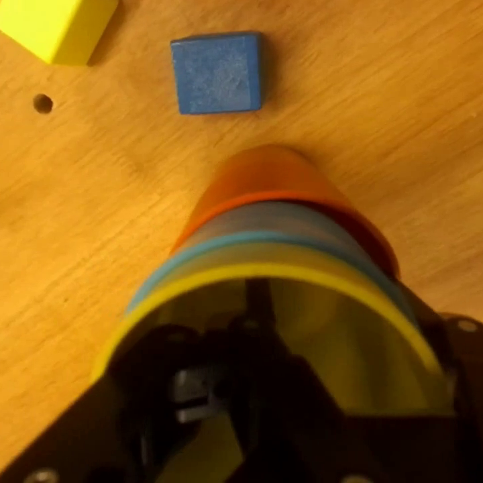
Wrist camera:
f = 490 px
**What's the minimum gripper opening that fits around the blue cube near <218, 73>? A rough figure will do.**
The real width of the blue cube near <218, 73> is roughly 35 mm.

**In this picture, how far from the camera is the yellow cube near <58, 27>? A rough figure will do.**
The yellow cube near <58, 27> sits 194 mm from the camera.

